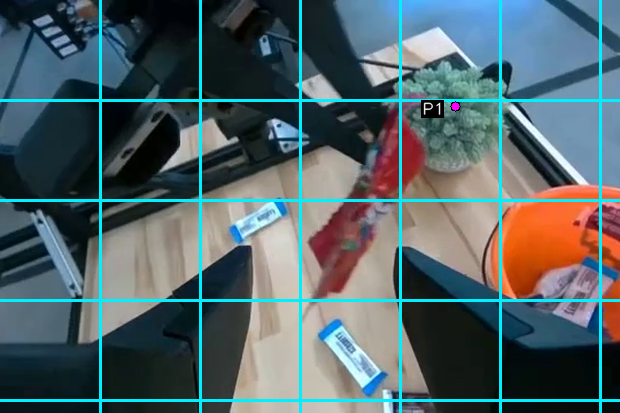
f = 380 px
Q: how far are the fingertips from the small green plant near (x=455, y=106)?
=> ~16 inches
